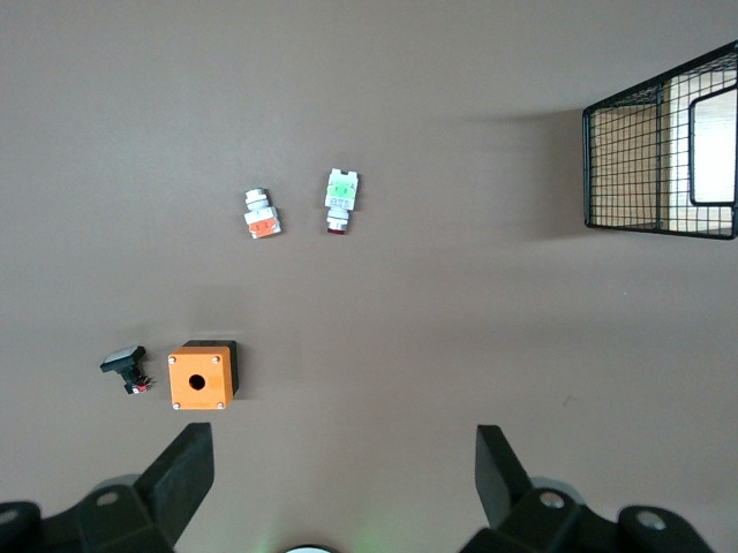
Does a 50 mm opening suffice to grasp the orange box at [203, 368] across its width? No
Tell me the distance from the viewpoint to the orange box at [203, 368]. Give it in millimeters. About 584 mm
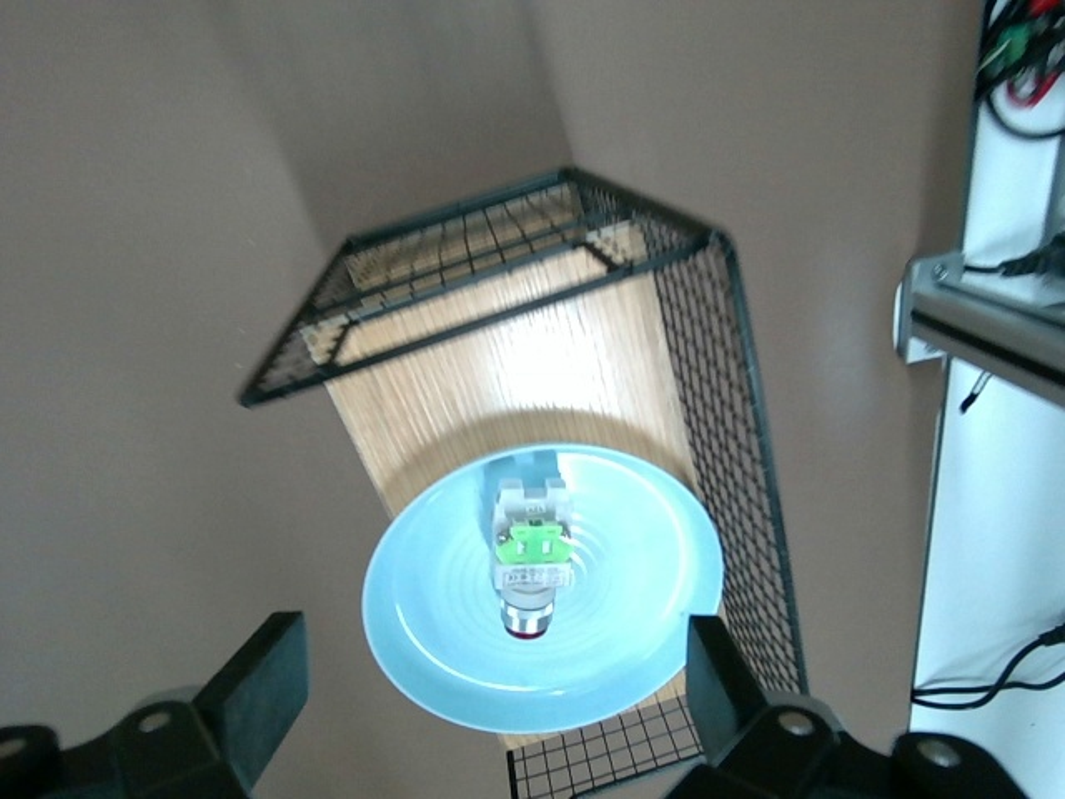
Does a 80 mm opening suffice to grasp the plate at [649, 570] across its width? No
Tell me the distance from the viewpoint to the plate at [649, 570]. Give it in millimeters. About 341 mm
